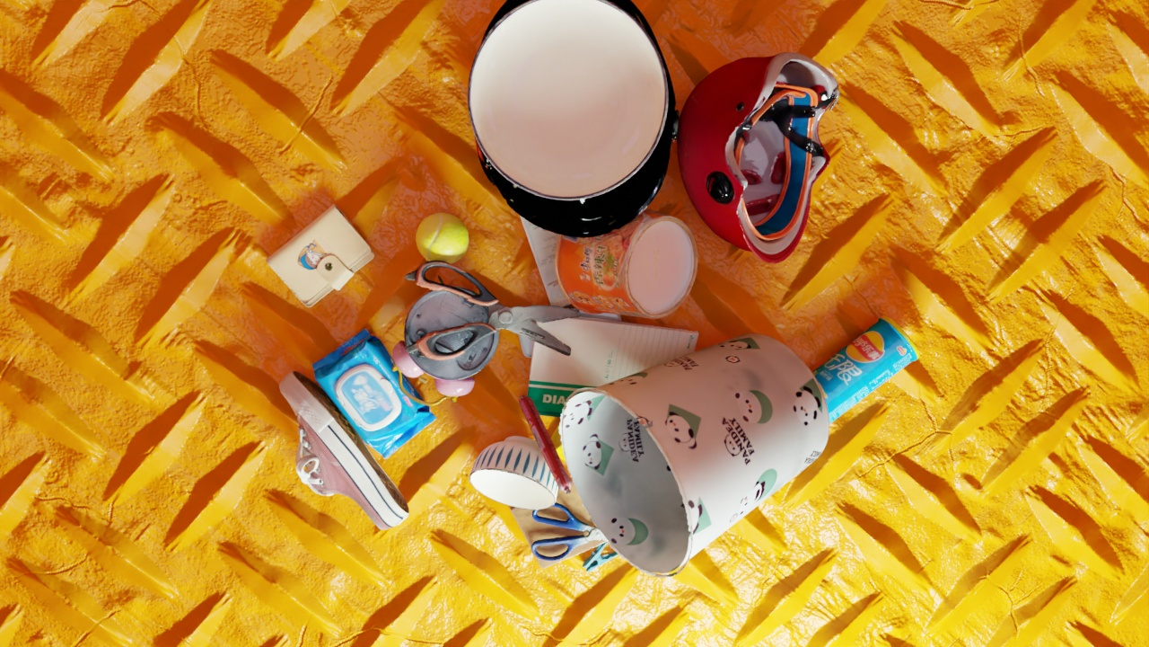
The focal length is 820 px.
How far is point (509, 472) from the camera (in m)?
1.04
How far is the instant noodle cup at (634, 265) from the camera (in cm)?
99.1
